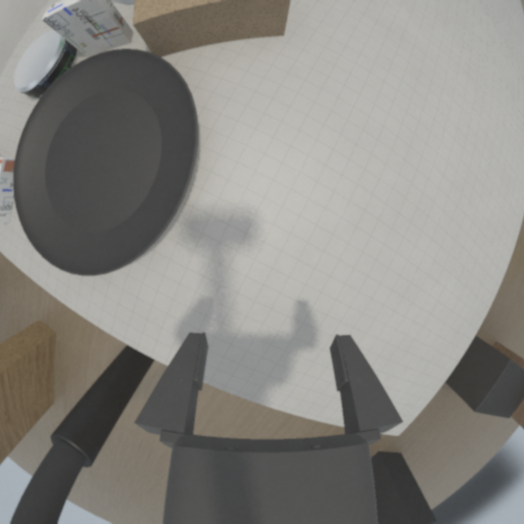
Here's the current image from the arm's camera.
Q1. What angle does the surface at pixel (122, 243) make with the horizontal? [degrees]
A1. 26 deg.

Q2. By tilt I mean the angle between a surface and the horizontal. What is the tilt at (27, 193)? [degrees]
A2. 29 deg.

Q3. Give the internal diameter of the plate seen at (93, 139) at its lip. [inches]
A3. 8.4 inches.

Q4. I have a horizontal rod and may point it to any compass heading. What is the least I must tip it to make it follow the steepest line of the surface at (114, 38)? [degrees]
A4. 90 deg.

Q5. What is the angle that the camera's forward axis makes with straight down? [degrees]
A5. 12 deg.

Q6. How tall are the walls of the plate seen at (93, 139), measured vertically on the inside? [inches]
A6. 0.8 inches.

